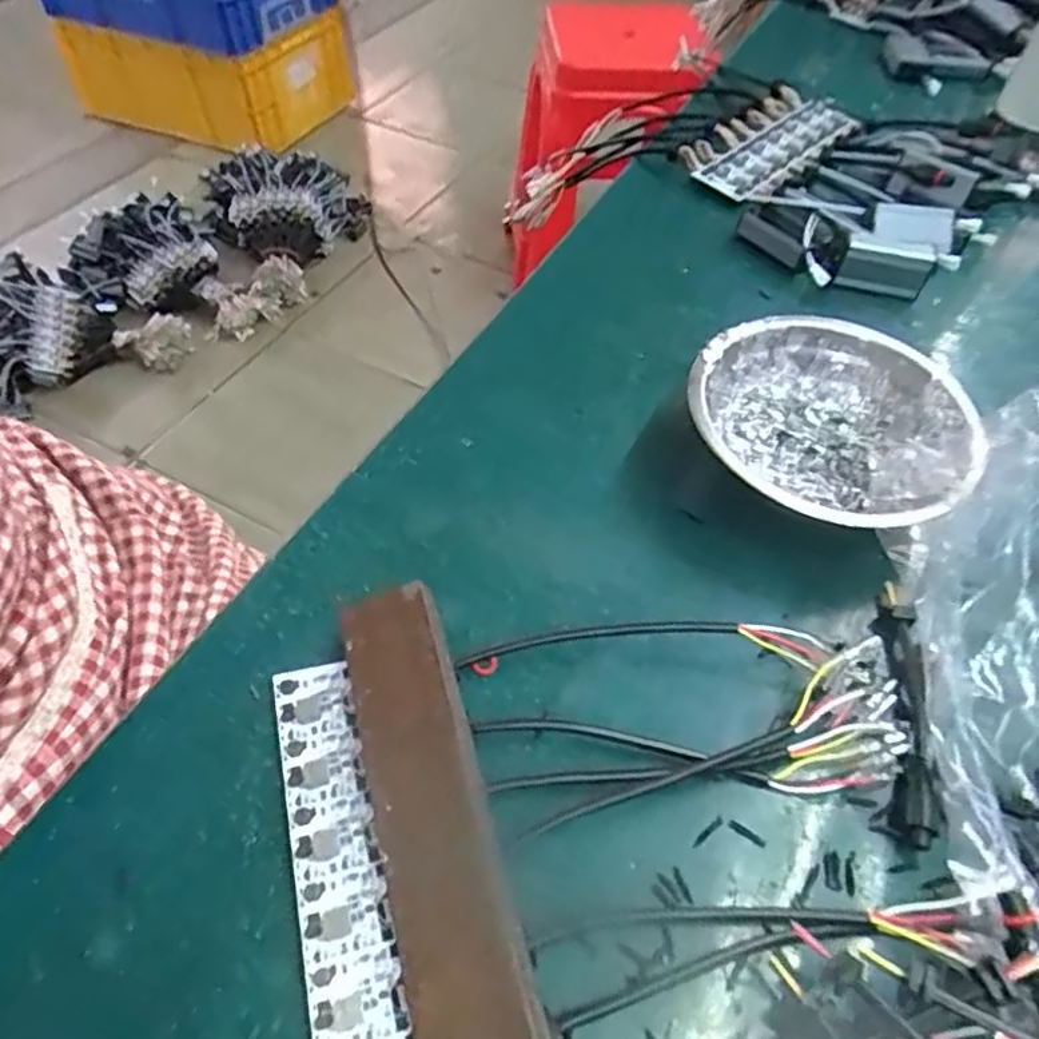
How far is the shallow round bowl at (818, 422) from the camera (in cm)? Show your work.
Edge pixels: (692, 365), (979, 480)
Actual size ≈ 14.5 cm
Apparent size = √((979 − 692)² + (480 − 365)²) = 309 px
Focal length ≈ 750 px
Distance = focal length × actual size / apparent size = 750 × 14.5 / 309 = 35.2 cm
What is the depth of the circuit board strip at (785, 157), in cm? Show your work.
Edge pixels: (717, 193), (847, 114)
Actual size ≈ 10.9 cm
Apparent size = √((847 − 717)² + (193 − 114)²) = 152 px
Distance = focal length × actual size / apparent size = 750 × 10.9 / 152 = 53.8 cm
